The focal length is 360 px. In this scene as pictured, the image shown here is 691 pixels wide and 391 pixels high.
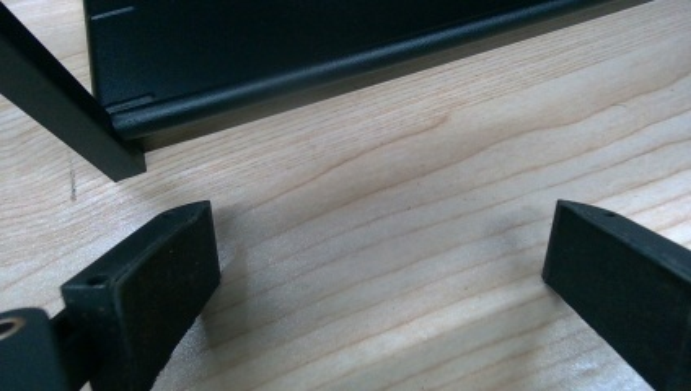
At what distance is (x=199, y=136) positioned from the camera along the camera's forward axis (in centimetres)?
11.5

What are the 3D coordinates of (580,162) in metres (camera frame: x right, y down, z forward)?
(0.075, -0.011, 0.112)

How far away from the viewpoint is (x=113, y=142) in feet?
0.311

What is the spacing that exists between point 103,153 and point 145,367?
2.46 inches

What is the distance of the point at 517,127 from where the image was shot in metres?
0.118

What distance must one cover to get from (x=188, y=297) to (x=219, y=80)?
6.9 cm

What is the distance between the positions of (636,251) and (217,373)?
0.300ft

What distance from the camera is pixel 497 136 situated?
4.58 inches

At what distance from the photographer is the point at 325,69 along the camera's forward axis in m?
0.104

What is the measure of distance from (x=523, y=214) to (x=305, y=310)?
69mm

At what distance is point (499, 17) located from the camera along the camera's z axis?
11.5 centimetres

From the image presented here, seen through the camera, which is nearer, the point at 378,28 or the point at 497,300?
the point at 497,300

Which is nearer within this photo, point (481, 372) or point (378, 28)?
point (481, 372)

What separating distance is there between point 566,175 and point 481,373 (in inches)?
2.60

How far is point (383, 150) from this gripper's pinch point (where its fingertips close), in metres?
0.022

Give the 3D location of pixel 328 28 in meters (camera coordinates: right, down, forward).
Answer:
(-0.006, -0.057, 0.121)

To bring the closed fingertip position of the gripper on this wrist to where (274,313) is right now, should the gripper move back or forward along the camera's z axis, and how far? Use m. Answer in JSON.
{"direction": "back", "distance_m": 0.022}

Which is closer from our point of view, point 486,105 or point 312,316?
point 312,316

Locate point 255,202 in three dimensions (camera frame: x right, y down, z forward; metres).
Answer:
(-0.027, 0.002, 0.106)

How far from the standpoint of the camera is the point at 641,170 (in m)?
0.111

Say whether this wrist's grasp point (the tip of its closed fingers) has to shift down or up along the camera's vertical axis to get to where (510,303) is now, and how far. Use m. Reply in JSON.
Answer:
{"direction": "down", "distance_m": 0.021}

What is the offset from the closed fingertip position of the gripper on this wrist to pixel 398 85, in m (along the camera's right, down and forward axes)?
(0.009, -0.047, 0.012)

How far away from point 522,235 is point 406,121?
0.051 m

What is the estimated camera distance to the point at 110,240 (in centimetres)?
10.0

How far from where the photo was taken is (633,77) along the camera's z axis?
0.420 feet
